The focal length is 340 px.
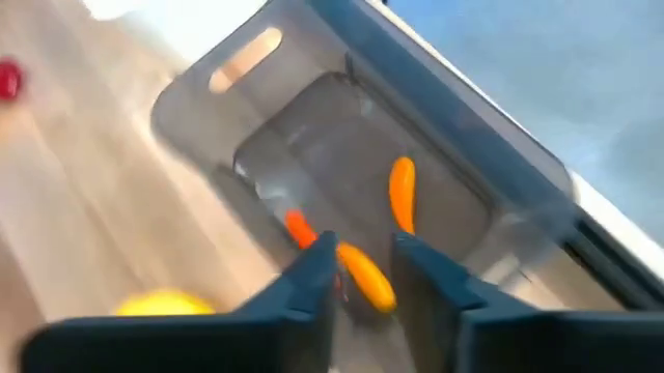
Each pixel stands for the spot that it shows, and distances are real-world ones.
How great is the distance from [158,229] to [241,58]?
15.6cm

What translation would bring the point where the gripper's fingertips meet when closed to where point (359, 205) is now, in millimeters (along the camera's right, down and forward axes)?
(4, -5, 131)

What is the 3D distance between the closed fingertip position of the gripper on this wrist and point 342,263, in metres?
0.119

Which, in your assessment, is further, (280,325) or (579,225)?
(579,225)

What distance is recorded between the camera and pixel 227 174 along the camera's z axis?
0.855 feet

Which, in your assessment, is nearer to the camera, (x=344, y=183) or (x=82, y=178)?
(x=344, y=183)

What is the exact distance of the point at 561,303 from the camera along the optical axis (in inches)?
8.24

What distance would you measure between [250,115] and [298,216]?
94 mm

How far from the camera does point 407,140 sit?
24.8cm

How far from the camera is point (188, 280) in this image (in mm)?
244

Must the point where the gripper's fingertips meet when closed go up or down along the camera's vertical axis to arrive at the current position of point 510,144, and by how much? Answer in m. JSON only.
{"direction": "up", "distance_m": 0.047}

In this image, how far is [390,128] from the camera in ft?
0.826

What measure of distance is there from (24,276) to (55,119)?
134 millimetres

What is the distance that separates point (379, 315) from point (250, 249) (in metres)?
0.102

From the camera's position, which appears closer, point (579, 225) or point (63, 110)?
point (579, 225)

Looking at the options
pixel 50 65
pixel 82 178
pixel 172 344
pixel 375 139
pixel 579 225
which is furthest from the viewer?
pixel 50 65

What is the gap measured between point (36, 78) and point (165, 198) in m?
0.188

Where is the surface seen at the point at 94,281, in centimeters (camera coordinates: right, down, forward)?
(-18.6, 7.2, 25.3)

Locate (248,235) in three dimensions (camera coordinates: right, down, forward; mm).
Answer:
(-66, 36, 247)

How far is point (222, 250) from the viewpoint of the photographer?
0.808ft

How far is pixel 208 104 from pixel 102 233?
13.2 centimetres

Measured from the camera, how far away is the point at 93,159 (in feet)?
0.919

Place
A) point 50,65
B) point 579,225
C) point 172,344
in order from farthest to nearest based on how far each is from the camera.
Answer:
point 50,65 > point 579,225 > point 172,344

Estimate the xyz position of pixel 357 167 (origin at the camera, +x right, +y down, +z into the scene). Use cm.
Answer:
(1.4, -1.4, 24.8)

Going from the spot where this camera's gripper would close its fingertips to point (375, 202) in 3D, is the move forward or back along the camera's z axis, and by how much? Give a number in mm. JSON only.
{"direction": "forward", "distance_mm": 130}

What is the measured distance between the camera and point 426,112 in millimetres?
248

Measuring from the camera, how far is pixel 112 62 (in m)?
0.303
